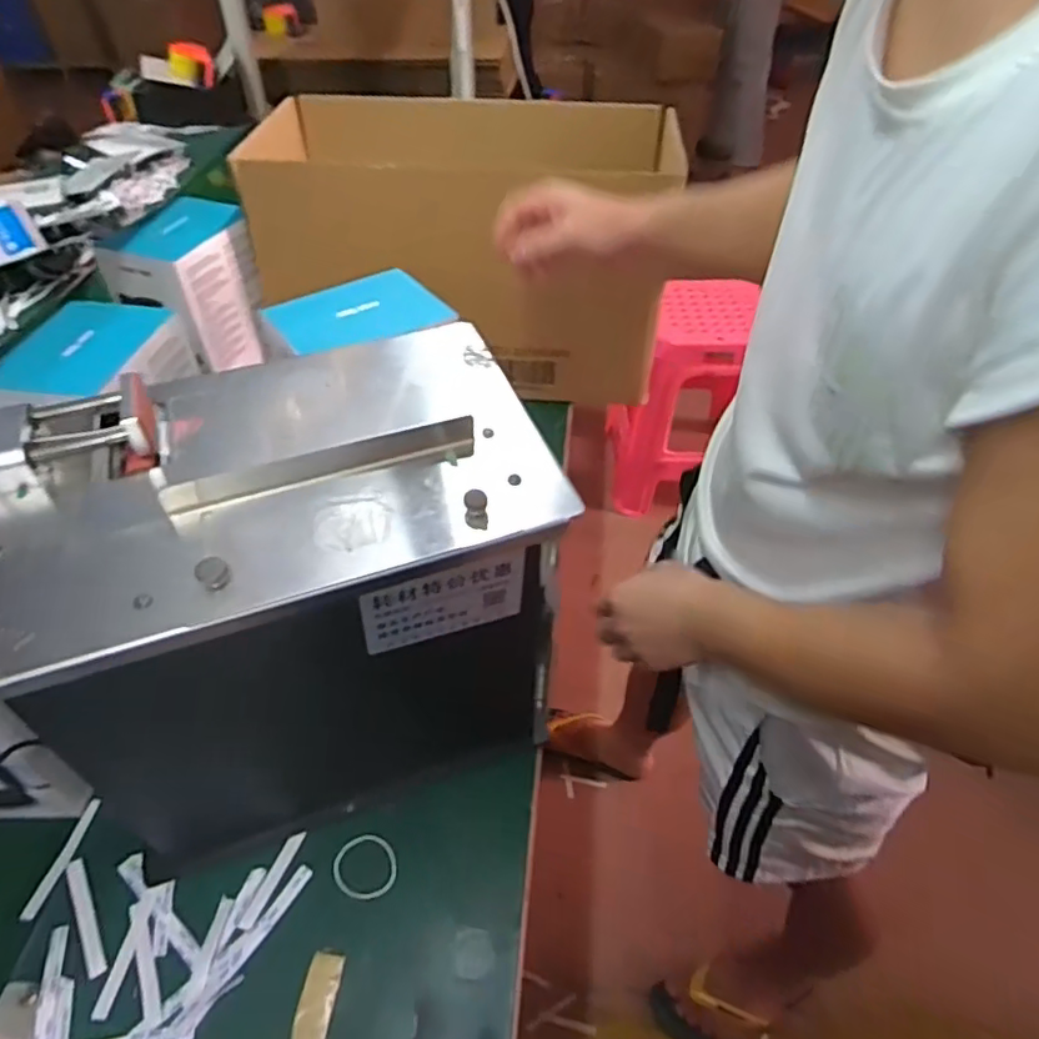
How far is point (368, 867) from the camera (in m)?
0.546
